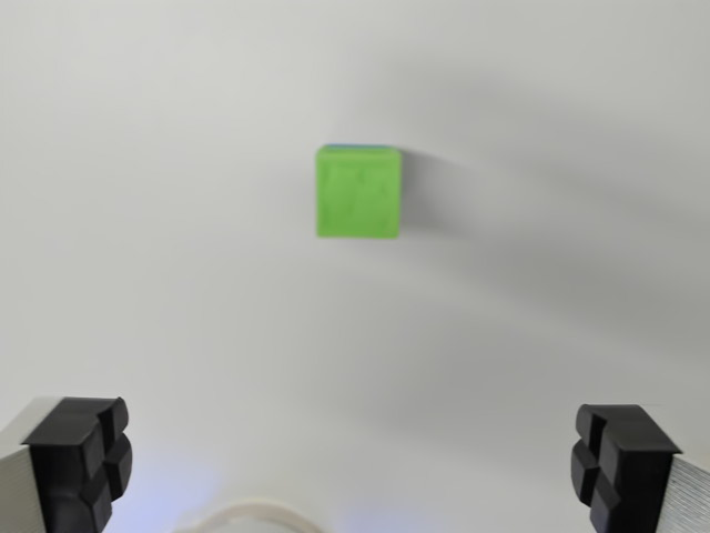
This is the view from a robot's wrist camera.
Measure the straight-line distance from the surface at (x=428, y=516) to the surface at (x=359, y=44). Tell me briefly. Close to 43.2 centimeters.
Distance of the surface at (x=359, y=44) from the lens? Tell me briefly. Approximately 42.8 centimeters.
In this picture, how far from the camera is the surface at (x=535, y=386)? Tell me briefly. Roughly 50.8 centimeters from the viewpoint.
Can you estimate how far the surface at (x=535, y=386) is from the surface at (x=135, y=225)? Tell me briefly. Best guess: 37.3 centimeters.
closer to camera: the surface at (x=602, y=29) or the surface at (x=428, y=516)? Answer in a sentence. The surface at (x=602, y=29) sits closer.
